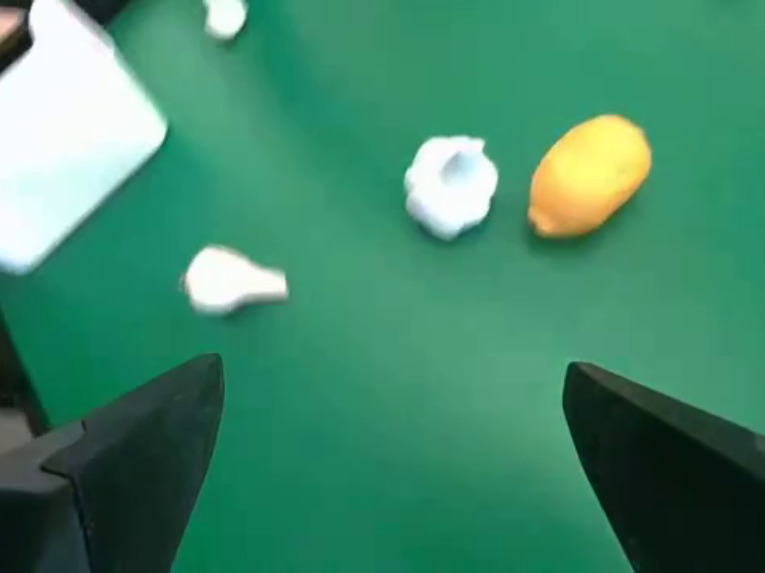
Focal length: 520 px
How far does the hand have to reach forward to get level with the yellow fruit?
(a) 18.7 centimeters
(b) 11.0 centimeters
a
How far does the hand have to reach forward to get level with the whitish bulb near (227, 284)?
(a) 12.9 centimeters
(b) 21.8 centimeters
b
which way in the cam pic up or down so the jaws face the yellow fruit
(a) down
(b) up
b
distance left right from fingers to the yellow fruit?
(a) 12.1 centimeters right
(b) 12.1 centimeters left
a
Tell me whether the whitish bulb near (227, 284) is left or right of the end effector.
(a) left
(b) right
a
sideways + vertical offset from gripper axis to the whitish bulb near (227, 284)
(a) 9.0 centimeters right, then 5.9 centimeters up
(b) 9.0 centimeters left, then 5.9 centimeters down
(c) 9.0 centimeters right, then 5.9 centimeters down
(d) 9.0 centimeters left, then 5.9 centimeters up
b
